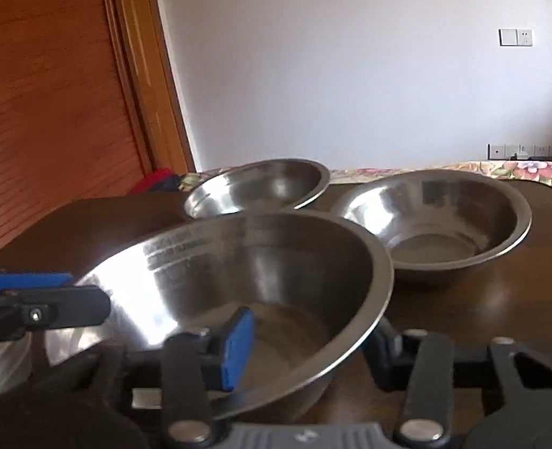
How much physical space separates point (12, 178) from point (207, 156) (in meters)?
1.614

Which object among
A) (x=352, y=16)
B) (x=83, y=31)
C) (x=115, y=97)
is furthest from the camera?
(x=352, y=16)

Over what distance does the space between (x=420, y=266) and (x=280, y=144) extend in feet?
6.770

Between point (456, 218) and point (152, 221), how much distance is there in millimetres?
297

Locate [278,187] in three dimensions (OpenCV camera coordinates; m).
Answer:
(0.002, -0.032, 0.340)

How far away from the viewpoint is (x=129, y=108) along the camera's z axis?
125.4 centimetres

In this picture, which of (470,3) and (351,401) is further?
(470,3)

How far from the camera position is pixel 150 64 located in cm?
199.8

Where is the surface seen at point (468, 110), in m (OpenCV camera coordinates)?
(0.925, -0.556, 1.693)

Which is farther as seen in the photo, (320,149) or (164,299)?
(320,149)

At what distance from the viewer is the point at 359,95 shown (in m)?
1.886

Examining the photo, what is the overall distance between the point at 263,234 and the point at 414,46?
1826 mm

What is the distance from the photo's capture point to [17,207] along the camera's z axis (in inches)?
35.34

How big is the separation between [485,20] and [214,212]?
1.765 metres

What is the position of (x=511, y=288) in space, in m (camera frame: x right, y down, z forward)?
(0.142, 0.039, 0.206)

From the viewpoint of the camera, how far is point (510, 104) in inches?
62.35

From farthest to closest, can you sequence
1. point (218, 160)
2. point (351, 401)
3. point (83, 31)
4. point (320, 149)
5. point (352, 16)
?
point (218, 160), point (320, 149), point (352, 16), point (83, 31), point (351, 401)

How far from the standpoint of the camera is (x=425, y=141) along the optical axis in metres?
1.858

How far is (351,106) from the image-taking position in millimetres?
1928

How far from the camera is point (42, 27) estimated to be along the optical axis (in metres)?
0.897

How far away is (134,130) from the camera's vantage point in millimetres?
1290

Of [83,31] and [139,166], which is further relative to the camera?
[139,166]

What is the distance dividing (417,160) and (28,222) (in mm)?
1756
